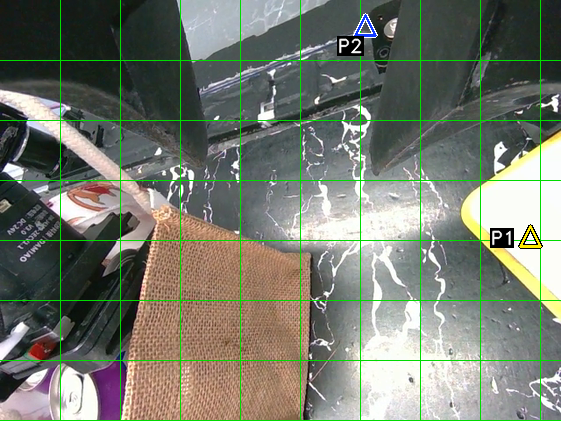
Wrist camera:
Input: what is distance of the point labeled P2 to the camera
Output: Somewhere near 0.330 meters.
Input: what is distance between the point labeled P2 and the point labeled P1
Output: It comes to 0.249 meters.
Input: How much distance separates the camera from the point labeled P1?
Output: 0.181 meters or so.
